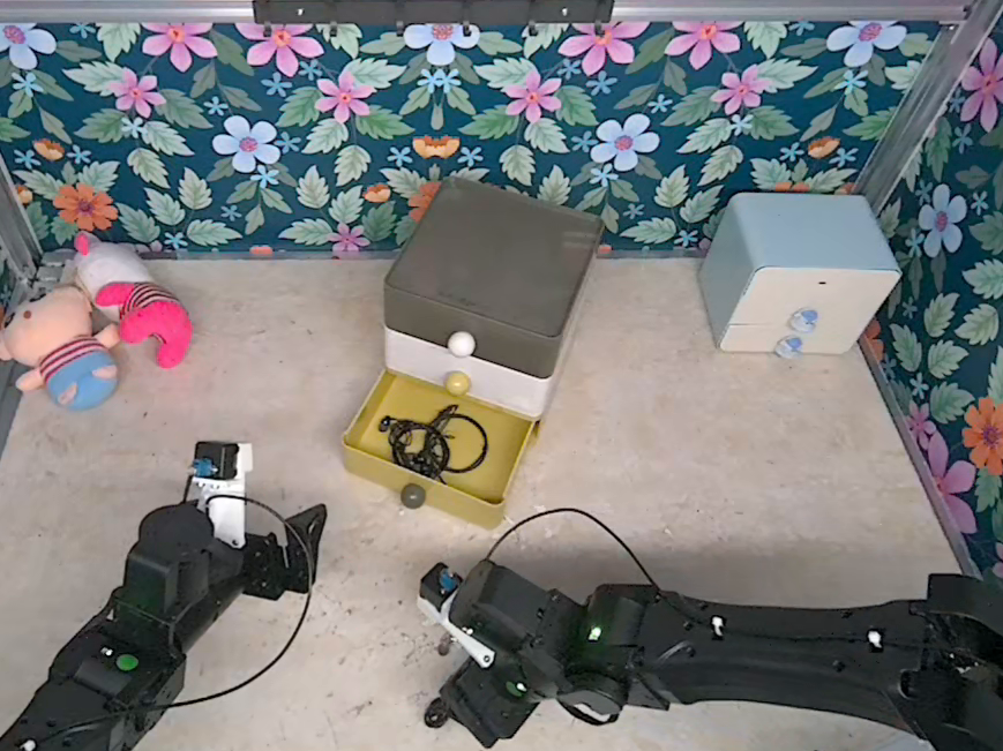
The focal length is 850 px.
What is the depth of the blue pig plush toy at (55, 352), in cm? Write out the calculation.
Endpoints: (15, 386), (95, 318)
Actual size ≈ 12.5 cm
Size in the image = √((95 - 15)² + (386 - 318)²) = 105 px
Depth = focal length × actual size / size in the image = 850 × 12.5 / 105 = 101.2 cm
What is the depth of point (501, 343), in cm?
88.4
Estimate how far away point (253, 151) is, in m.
1.13
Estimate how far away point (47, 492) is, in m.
1.00
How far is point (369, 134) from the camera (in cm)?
111.0
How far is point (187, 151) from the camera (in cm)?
112.4
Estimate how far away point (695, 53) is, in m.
1.02
